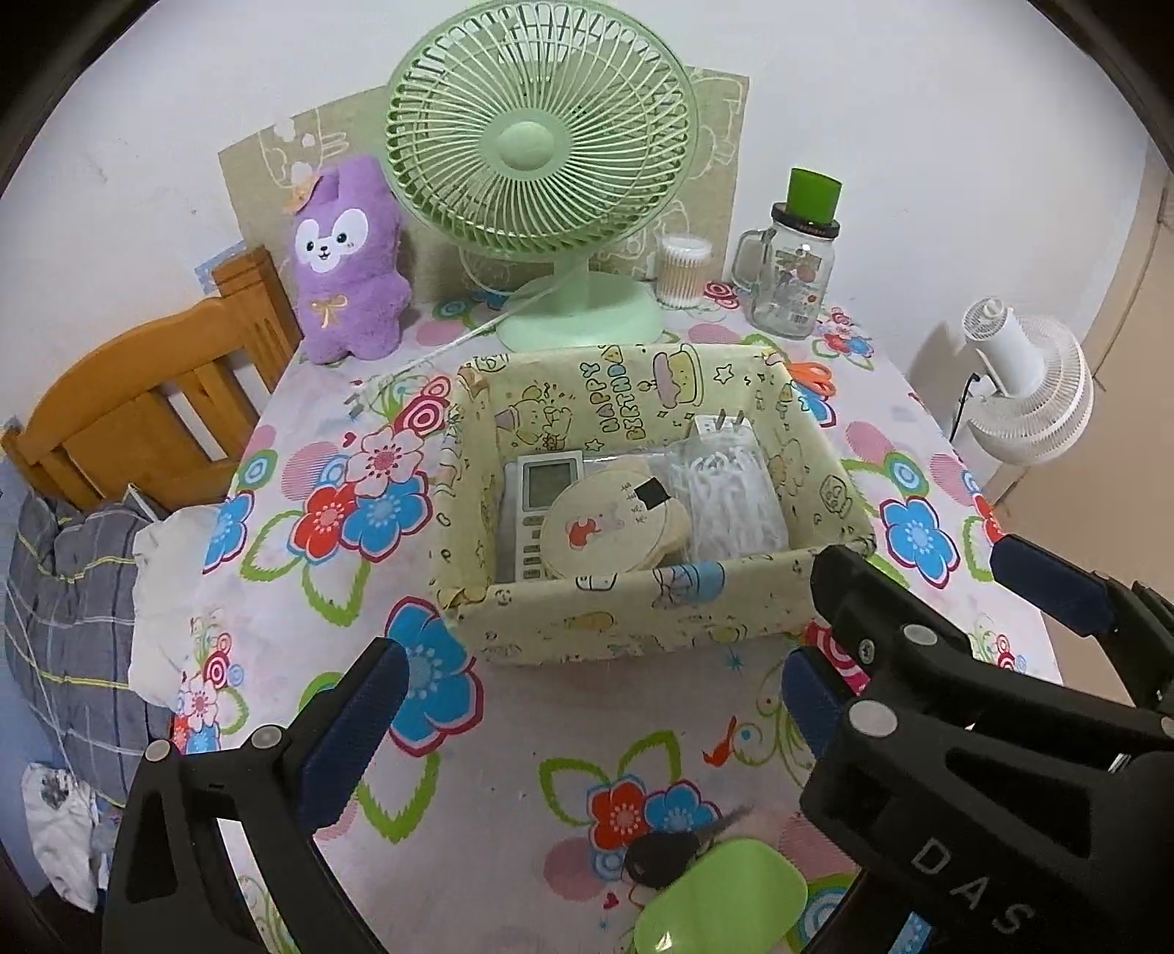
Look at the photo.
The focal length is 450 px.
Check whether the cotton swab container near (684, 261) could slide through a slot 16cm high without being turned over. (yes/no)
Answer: Yes.
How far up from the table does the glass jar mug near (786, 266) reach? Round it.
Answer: Around 13cm.
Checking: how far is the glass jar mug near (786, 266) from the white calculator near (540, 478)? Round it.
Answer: Around 33cm.
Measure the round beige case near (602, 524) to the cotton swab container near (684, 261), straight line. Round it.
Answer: Around 34cm.
